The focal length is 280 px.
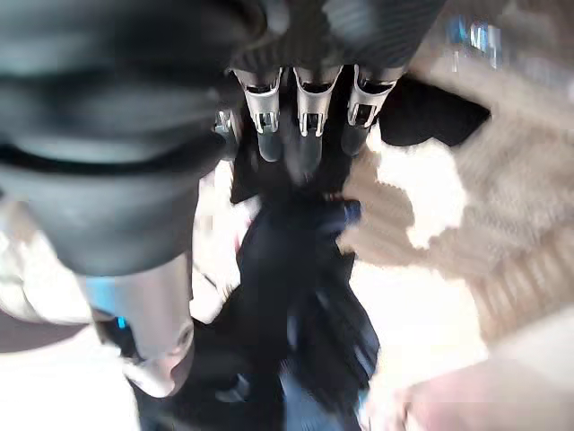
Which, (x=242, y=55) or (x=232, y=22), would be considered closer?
(x=232, y=22)

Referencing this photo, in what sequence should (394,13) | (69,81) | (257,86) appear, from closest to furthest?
1. (69,81)
2. (394,13)
3. (257,86)

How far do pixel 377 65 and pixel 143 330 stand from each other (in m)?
0.10

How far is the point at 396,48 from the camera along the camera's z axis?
0.07 metres

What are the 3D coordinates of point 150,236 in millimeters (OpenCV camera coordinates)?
(-28, 2, 65)

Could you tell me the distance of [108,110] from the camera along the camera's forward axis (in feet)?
0.15

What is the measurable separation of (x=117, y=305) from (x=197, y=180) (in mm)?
39

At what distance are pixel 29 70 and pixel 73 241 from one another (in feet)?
0.11

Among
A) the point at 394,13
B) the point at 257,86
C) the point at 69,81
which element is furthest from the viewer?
the point at 257,86

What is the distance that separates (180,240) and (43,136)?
0.03 m

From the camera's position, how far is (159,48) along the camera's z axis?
0.146 feet

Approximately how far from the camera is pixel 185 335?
0.291ft

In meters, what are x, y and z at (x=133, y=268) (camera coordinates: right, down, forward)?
(-0.034, 0.010, 0.068)

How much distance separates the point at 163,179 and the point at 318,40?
0.167 ft

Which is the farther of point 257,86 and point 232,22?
point 257,86

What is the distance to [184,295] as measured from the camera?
82 mm

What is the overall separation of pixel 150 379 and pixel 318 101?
4.82 inches

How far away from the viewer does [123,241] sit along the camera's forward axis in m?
0.06

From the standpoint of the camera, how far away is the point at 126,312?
0.07 m

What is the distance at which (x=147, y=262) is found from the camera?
0.07 meters

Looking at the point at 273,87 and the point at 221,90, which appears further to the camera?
the point at 273,87

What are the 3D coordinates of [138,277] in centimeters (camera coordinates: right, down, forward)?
(-3.3, 1.2, 7.0)

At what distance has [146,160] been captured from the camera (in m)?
0.05
